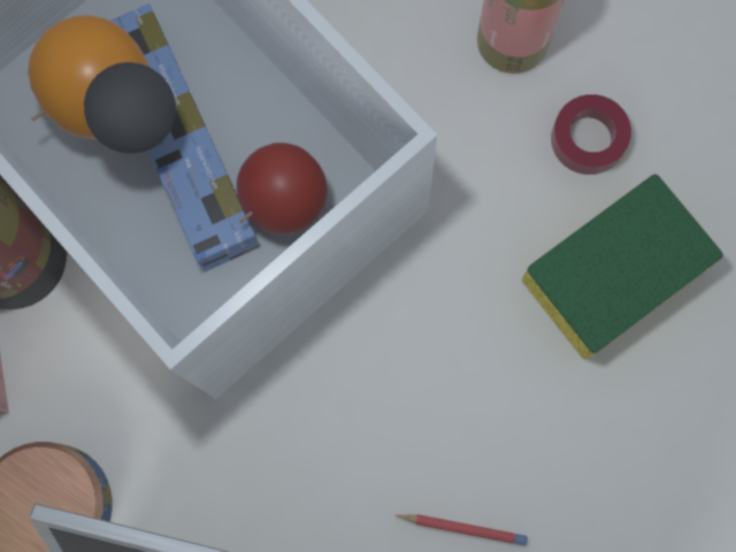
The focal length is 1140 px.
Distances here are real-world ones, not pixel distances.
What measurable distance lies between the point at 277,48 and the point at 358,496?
31.3 centimetres

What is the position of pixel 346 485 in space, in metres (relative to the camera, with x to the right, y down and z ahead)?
(-0.015, 0.143, 0.779)

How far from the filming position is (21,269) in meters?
0.74

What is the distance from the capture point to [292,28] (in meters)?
0.71

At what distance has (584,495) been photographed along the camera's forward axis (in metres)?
0.78

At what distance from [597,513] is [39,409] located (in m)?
0.39

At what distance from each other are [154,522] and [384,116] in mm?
320

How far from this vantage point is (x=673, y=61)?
83.7 centimetres

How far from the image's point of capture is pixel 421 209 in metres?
0.79

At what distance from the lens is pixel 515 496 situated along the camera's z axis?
0.78m

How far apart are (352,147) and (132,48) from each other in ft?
0.57

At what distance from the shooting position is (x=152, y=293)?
806 millimetres

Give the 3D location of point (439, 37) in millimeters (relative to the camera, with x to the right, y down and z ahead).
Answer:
(53, -177, 844)

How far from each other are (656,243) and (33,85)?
0.42 meters

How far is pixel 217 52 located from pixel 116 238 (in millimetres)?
157

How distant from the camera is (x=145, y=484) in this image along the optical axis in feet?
2.56

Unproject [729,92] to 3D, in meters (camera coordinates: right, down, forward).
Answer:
(0.263, -0.133, 0.831)

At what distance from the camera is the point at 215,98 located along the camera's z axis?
0.83m
